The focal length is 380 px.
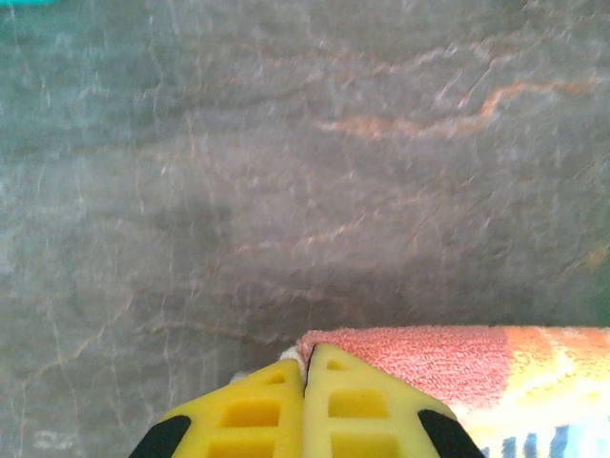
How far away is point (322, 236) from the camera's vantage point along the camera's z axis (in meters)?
0.176

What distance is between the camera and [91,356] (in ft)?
0.493

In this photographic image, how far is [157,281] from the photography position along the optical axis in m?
0.157

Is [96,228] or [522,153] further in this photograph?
[522,153]

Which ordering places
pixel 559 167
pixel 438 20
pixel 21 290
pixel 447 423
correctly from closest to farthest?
pixel 447 423 < pixel 21 290 < pixel 438 20 < pixel 559 167

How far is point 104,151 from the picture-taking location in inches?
5.93

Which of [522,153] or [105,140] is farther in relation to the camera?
[522,153]

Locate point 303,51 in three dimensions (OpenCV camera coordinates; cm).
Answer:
(0.1, -8.3, 17.2)

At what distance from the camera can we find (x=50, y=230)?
146 millimetres

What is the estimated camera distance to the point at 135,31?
0.153 meters

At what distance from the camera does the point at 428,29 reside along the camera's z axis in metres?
0.190

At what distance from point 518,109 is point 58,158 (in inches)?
8.93

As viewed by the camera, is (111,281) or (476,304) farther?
(476,304)

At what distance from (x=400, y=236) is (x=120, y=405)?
14.6 centimetres

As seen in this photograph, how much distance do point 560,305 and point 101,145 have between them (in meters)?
0.253

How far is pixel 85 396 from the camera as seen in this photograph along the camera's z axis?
0.492ft

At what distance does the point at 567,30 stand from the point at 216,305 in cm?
24.6

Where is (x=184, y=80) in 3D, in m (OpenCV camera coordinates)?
(-0.049, -0.063, 0.159)

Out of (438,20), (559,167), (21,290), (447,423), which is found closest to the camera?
(447,423)

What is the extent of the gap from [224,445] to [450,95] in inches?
7.60

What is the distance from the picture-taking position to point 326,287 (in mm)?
177

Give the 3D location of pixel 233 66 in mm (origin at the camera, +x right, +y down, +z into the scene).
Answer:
(-30, -72, 164)

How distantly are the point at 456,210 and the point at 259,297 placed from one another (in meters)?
0.111
